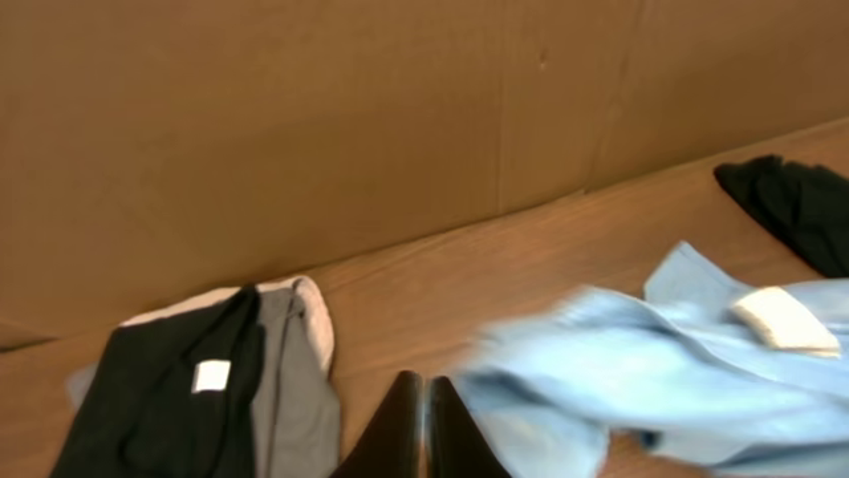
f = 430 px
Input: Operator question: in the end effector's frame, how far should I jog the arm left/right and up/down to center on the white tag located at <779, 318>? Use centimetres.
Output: Right: 20.6 cm; down: 7.7 cm.
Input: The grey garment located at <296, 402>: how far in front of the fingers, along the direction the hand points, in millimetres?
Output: ~261 mm.
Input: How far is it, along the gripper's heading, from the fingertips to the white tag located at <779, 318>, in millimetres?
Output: ~132 mm.
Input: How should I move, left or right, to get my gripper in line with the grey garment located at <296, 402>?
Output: Left.
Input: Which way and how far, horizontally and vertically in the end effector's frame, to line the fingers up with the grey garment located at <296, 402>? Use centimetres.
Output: Left: 13.7 cm; down: 28.2 cm.
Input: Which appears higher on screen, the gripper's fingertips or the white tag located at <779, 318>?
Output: The white tag located at <779, 318>.
